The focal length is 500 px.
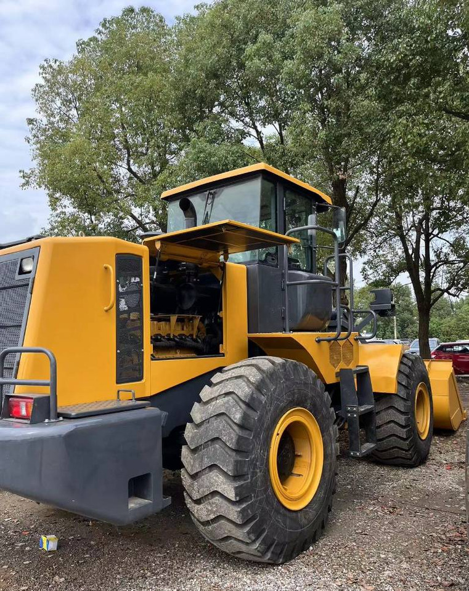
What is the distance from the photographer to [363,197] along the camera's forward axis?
15867mm

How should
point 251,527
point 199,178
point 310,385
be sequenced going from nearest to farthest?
point 251,527 < point 310,385 < point 199,178

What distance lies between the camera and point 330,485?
386 cm

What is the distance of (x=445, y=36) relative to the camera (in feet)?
36.1

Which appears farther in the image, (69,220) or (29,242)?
(69,220)

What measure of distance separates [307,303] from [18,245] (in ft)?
8.47

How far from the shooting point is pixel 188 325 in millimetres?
4223

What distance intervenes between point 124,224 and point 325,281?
528 inches

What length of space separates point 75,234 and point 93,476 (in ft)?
47.7

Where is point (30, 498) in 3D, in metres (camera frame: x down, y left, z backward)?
(1.06, 1.06, -2.62)

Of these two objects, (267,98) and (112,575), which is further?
(267,98)

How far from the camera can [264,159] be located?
14.1 m

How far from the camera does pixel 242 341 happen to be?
4438 millimetres

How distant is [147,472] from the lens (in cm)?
301

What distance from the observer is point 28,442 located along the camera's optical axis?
2.57 m

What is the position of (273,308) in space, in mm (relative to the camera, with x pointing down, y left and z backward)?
(117, -359, -4668)

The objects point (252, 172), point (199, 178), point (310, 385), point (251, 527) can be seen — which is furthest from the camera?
point (199, 178)

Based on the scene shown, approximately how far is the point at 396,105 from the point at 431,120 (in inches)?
41.1

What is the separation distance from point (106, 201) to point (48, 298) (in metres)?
13.7

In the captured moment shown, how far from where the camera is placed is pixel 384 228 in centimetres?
1888

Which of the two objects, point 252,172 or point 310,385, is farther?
point 252,172

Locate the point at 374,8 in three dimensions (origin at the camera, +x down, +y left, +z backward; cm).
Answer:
(-689, -335, -1210)

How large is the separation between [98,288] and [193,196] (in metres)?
2.10
